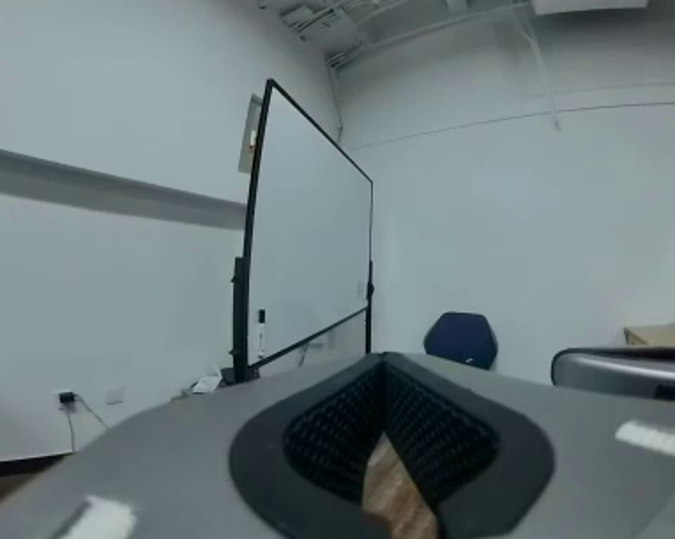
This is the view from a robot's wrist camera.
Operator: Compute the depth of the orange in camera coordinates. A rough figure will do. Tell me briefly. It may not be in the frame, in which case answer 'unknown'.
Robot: unknown
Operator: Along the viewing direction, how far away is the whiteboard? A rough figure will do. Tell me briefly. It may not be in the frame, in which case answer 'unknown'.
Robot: Approximately 1.1m.
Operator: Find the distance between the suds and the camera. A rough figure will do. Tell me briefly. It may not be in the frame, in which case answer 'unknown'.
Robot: unknown
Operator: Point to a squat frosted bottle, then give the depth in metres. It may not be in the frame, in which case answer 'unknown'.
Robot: unknown
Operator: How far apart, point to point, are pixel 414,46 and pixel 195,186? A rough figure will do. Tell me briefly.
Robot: Looks like 2.1m.
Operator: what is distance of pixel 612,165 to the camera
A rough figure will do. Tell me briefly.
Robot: Roughly 1.0m from the viewpoint.
